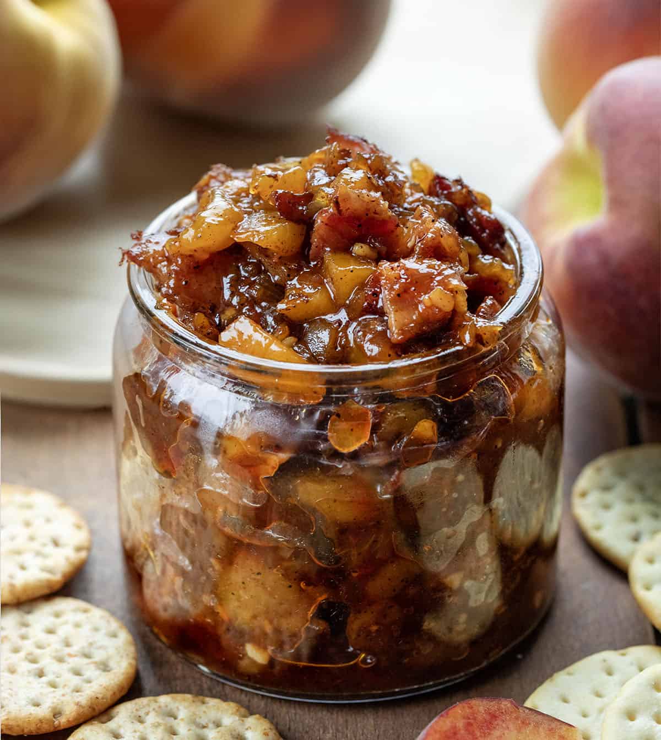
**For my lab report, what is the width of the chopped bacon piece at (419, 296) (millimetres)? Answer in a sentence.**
I'd put it at 16 mm.

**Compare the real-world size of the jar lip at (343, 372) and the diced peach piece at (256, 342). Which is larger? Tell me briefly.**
The jar lip, at its longest.

